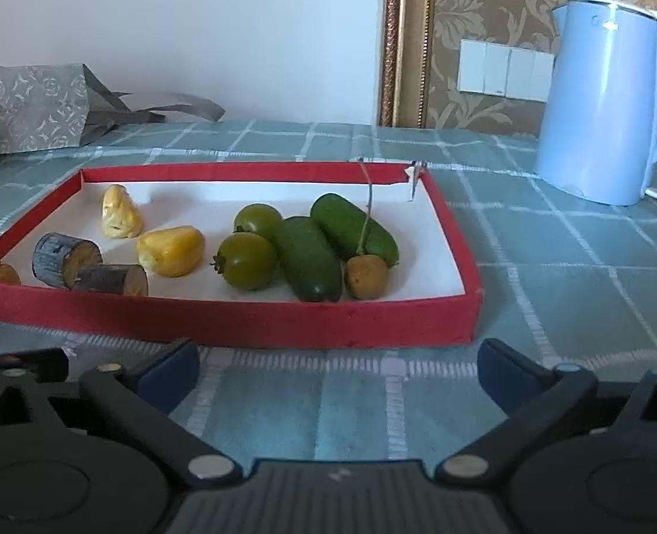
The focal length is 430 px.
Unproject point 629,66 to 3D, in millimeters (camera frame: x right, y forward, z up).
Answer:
(328, 351, 212)

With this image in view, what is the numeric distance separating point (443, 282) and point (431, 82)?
1.674ft

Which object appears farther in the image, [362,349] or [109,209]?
[109,209]

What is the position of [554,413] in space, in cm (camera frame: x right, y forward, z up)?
(4.1, 6.9, -2.8)

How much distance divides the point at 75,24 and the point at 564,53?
896 mm

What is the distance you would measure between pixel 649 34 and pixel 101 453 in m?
0.544

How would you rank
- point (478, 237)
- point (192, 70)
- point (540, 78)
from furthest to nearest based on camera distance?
1. point (192, 70)
2. point (540, 78)
3. point (478, 237)

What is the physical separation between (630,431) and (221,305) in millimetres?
178

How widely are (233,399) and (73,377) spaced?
3.50 inches

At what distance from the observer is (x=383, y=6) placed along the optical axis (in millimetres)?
598

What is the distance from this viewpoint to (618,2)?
1.065 ft

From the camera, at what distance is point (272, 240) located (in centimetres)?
27.7

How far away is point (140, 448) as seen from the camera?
6.4cm

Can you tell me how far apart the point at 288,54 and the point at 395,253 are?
0.609 m

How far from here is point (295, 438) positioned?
17.9cm

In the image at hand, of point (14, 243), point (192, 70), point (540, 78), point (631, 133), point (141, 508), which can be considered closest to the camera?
point (141, 508)

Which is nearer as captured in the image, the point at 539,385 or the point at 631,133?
the point at 539,385

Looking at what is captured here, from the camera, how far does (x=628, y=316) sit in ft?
0.809

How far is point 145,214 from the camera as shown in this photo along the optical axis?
344 millimetres

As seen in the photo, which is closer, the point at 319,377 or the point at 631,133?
the point at 319,377

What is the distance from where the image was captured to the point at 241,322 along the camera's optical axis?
0.687 ft

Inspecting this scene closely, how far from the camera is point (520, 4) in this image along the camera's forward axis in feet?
1.900

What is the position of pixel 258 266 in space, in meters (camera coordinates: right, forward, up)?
(-0.041, 0.252, 0.000)
